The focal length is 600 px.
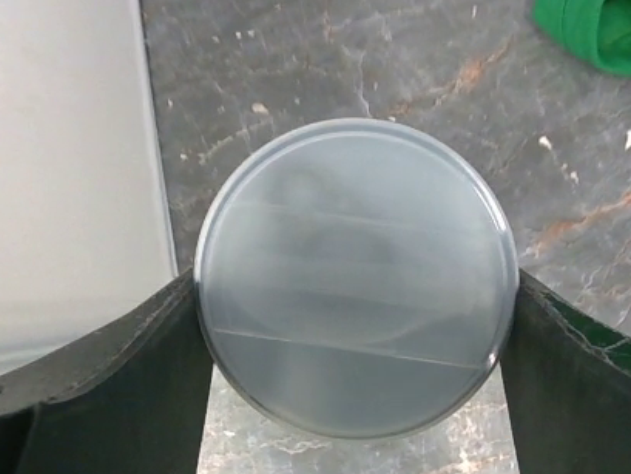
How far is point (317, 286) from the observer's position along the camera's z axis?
13.2 cm

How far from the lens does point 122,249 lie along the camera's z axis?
0.276m

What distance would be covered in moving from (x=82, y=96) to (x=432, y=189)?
0.189 m

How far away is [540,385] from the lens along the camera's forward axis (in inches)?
4.25

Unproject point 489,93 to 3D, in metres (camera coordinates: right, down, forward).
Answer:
(0.098, -0.081, 0.330)

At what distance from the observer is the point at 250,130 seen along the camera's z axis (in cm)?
34.5

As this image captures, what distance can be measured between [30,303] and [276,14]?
0.728 ft

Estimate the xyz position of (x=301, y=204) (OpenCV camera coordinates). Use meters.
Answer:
(-0.003, -0.007, 0.133)

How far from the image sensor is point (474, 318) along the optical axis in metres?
0.128

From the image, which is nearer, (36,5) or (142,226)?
(36,5)

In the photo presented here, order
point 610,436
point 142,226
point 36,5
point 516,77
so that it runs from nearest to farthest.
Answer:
point 610,436 → point 36,5 → point 142,226 → point 516,77

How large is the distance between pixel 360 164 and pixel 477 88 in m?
0.224

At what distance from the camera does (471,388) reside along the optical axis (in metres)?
0.127

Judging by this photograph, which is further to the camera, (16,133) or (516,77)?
(516,77)

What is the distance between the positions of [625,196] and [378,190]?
0.241 metres

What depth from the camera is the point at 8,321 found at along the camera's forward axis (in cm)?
19.0

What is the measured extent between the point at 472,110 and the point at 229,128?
0.453 feet

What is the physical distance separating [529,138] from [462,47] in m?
0.065

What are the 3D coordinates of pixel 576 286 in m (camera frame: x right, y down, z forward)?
(0.140, 0.027, 0.314)

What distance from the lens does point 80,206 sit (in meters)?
0.245

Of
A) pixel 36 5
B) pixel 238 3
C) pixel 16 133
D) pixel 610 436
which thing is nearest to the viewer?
pixel 610 436

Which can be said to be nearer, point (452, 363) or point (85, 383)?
point (85, 383)

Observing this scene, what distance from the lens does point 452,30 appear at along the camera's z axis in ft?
1.101
